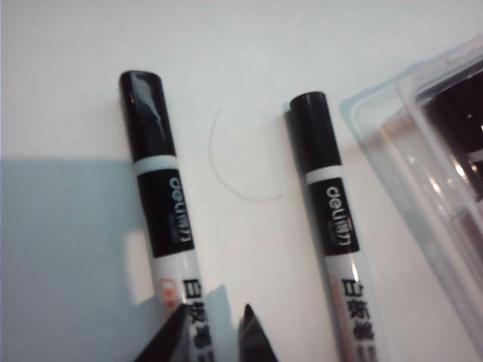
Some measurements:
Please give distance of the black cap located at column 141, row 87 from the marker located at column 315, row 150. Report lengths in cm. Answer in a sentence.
The real-world distance between the black cap located at column 141, row 87 and the marker located at column 315, row 150 is approximately 6.7cm.
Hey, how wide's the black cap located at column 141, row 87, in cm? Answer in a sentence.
The span of the black cap located at column 141, row 87 from edge to edge is 1.3cm.
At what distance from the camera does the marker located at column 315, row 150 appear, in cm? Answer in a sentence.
In camera coordinates, the marker located at column 315, row 150 has a depth of 13.1cm.
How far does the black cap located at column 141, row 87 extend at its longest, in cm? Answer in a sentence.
The longest measurement of the black cap located at column 141, row 87 is around 3.0cm.
